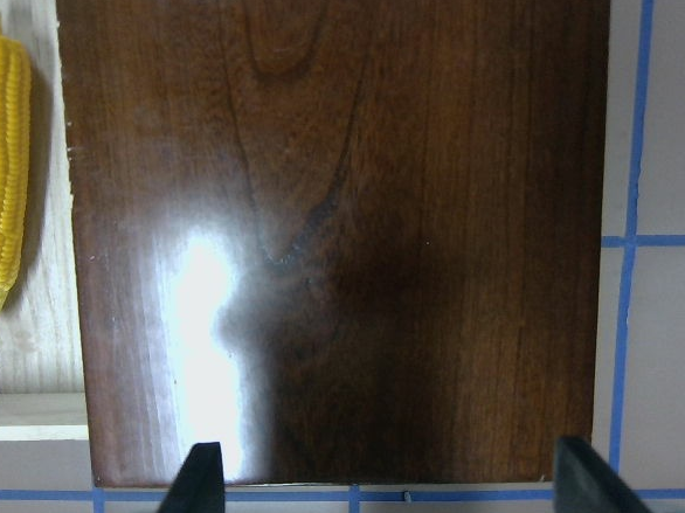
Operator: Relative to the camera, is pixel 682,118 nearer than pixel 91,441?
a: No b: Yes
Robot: a: No
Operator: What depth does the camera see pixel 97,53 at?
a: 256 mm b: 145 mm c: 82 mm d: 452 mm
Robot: a: 256 mm
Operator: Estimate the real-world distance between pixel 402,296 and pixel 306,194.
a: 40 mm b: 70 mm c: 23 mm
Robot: b: 70 mm
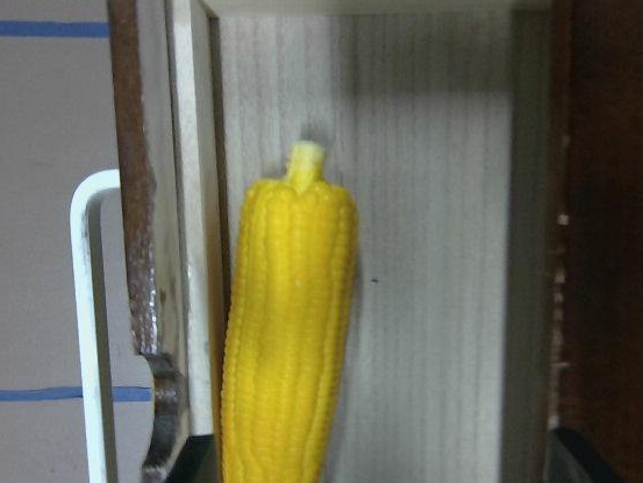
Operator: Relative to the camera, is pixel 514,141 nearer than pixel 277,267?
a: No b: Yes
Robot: a: No
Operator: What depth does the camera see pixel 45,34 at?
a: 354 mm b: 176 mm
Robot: a: 354 mm
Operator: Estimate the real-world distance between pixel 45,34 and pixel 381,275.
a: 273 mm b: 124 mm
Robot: a: 273 mm
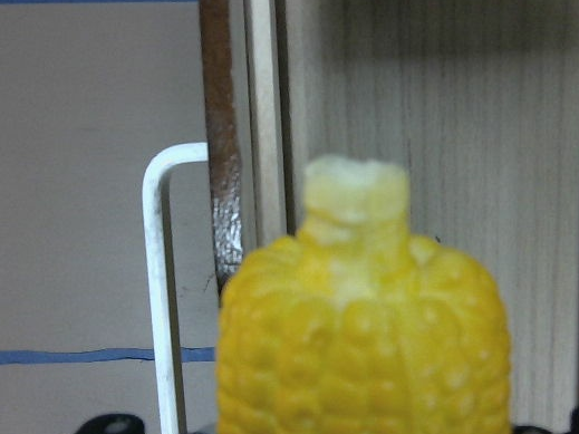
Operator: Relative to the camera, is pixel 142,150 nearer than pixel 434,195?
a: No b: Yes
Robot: a: No
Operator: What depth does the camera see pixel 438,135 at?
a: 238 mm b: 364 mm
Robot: a: 238 mm
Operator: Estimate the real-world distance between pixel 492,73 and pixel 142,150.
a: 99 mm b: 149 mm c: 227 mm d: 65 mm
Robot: c: 227 mm
